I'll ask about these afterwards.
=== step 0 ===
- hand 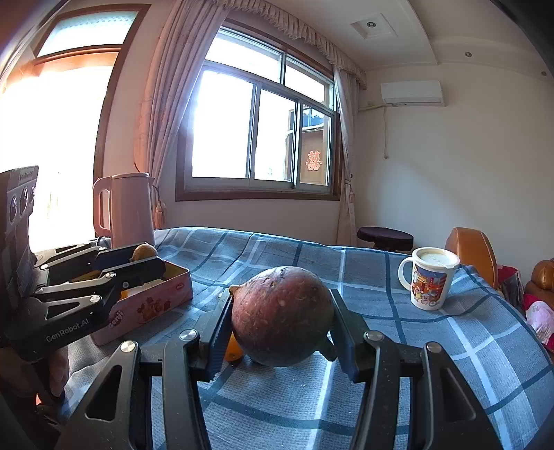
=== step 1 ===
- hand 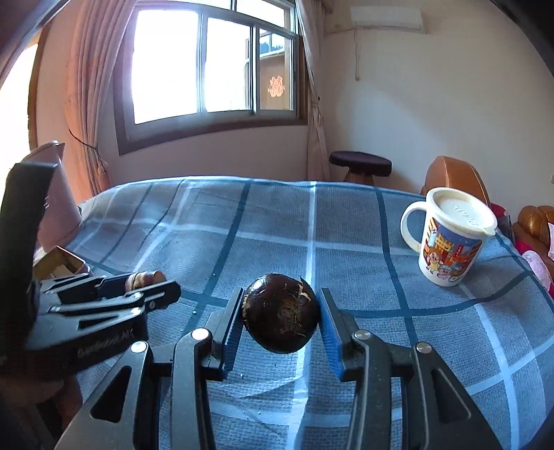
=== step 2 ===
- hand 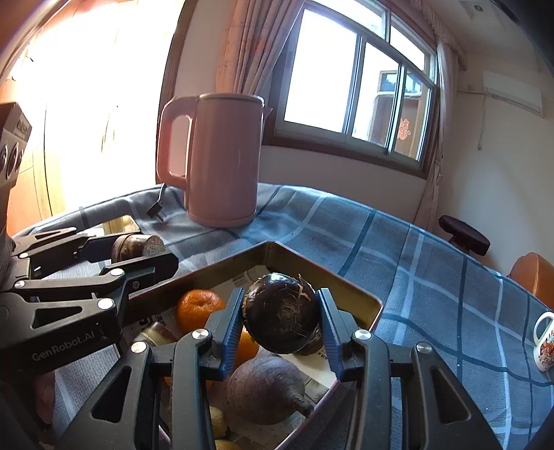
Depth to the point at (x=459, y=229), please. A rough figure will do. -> It's roughly 5 feet from the lens.
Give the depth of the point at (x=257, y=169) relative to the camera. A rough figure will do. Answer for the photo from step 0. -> The depth is 6 feet.
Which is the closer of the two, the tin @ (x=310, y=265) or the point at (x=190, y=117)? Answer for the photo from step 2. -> I'd say the tin @ (x=310, y=265).
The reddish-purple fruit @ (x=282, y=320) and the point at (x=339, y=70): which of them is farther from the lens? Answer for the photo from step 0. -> The point at (x=339, y=70), by depth.
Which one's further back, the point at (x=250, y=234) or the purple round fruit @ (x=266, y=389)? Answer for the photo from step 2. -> The point at (x=250, y=234) is deeper.
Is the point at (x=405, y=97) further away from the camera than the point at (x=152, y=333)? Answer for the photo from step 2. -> yep
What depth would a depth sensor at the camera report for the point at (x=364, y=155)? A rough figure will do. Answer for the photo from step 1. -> It's 6 feet away.
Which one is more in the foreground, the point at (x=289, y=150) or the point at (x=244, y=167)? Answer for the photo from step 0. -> It looks like the point at (x=244, y=167) is nearer.
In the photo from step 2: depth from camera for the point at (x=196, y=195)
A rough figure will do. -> Roughly 1 foot from the viewpoint.
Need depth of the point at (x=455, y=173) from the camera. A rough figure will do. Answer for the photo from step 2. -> About 6 feet.
